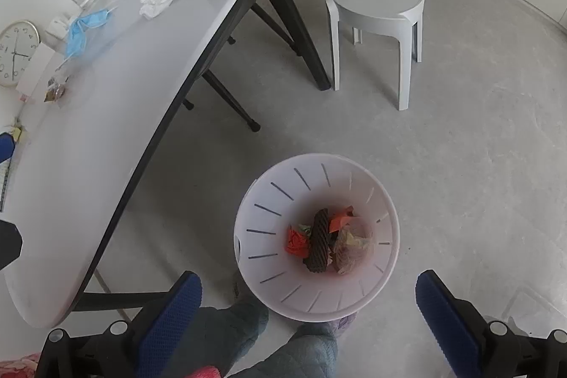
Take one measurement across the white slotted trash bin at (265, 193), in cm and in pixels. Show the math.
Actual size ≈ 25.4 cm
Opposite edges: (316, 153), (316, 322)
Size in the image = 322 − 153 = 169 px
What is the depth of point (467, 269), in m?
0.76
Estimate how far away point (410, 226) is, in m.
0.83
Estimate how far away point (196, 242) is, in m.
1.02
